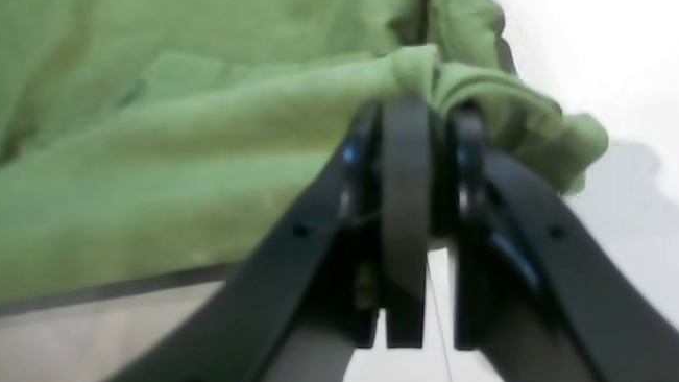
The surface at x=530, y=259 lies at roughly 7.6 cm from the camera.
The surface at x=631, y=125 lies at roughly 19.7 cm from the camera.
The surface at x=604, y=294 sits 6.7 cm from the camera.
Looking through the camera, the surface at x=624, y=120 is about 19.8 cm away.
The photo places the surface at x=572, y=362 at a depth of 6.2 cm.
